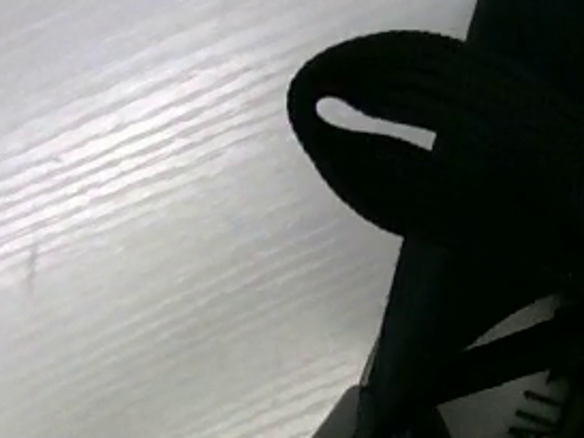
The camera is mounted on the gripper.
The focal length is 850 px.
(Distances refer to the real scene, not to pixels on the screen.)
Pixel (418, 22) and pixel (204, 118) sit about 48 mm from each other.
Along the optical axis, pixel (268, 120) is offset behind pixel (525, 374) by 40 mm.
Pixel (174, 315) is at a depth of 191 mm.
